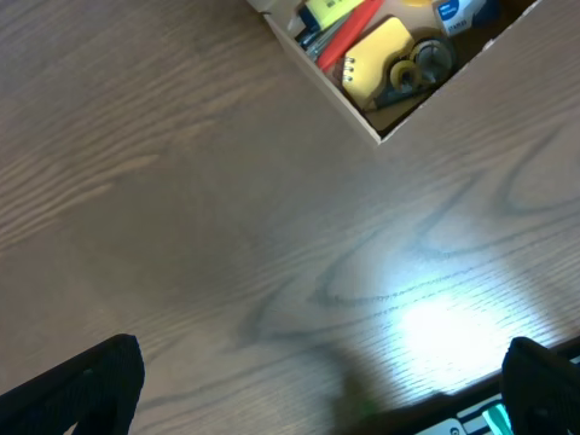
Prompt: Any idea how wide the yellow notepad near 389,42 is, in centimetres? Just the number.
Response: 4

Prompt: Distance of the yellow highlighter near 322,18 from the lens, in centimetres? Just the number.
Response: 37

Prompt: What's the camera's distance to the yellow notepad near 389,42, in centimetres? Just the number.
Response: 37

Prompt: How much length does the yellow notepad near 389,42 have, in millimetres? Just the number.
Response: 80

